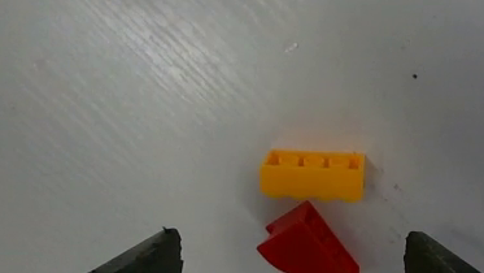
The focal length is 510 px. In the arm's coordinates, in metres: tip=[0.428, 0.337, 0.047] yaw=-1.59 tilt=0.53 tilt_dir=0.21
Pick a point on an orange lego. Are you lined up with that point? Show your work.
Orange lego: pixel (291, 174)
Where the gripper would land: (298, 221)
Error right in the image ≈ -0.001 m
Error up in the image ≈ 0.016 m
Image right, in the arm's axes = (cos(yaw), sin(yaw)) = (cos(-1.59), sin(-1.59)) = (-0.019, -1.000)
Image up, in the arm's axes = (-sin(yaw), cos(yaw)) = (1.000, -0.019)
Move = error right × image right + error up × image up = -0.001 × (-0.019, -1.000) + 0.016 × (1.000, -0.019) = (0.016, 0.001) m
Target = tip + move = (0.428, 0.337) + (0.016, 0.001) = (0.444, 0.338) m
Length of the move = √(0.016² + 0.001²) = 0.016 m
Lined up (within 0.02 m)? 0.016 < 0.02, so yes
